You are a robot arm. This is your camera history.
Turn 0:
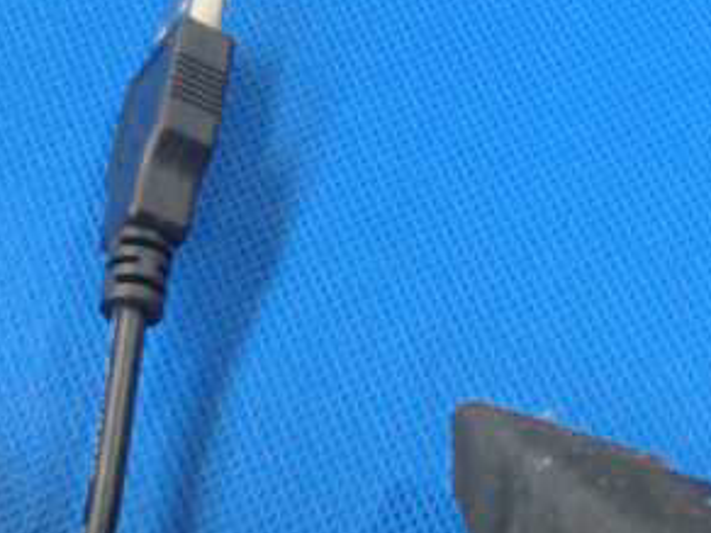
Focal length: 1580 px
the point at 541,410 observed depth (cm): 18
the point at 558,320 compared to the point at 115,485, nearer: point at 115,485
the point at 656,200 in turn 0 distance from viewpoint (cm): 19
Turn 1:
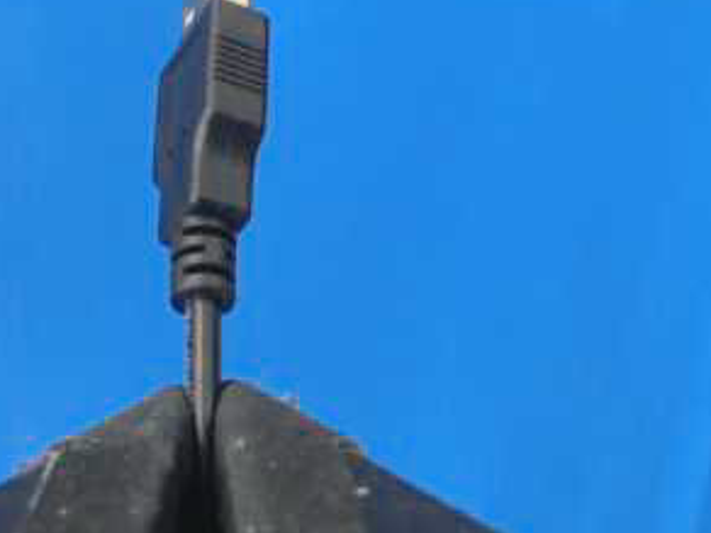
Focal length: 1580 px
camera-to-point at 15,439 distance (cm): 25
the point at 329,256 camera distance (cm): 27
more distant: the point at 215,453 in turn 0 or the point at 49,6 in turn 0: point at 49,6 in turn 0
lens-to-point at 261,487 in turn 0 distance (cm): 17
